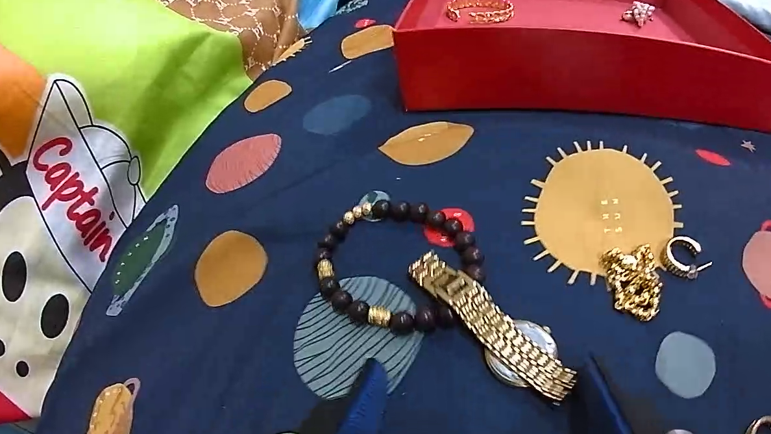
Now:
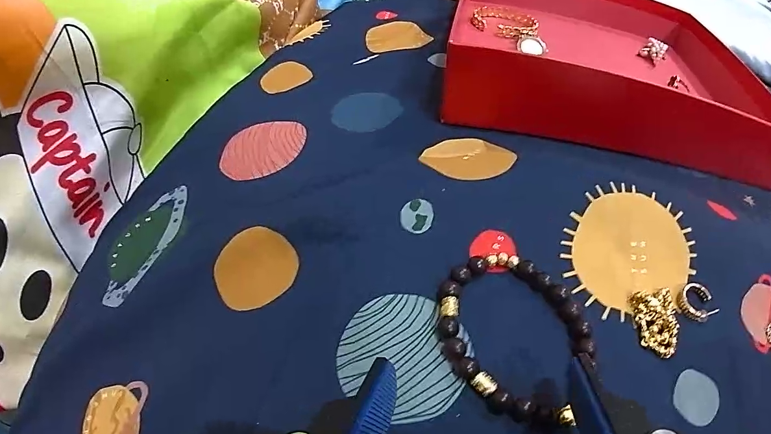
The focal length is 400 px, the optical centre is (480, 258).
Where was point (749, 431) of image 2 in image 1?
[756, 400]
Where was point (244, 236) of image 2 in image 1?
[219, 241]
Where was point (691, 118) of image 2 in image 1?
[661, 64]
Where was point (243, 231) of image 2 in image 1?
[218, 236]
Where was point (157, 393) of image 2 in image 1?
[146, 386]
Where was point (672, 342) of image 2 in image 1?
[653, 303]
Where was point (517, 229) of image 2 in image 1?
[475, 203]
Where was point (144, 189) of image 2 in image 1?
[144, 213]
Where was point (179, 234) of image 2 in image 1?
[169, 247]
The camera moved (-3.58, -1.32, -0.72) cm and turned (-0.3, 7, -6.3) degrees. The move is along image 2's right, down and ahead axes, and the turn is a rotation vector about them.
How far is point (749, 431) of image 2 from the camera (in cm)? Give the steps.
Same point in image 1: (756, 400)
Lens distortion: too large to triangulate
Depth by eye: about 13.0 cm
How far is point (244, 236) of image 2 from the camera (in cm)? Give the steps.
Same point in image 1: (219, 241)
Lens distortion: too large to triangulate
Depth by eye: about 14.8 cm
